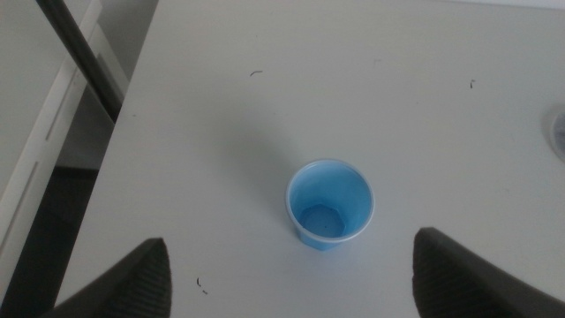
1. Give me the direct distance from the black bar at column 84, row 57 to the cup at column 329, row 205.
28.2 centimeters.
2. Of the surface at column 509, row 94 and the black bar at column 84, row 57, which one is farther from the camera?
The surface at column 509, row 94.
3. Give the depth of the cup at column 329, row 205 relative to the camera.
39.9 centimeters.
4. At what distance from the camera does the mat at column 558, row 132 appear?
45.2 centimeters.
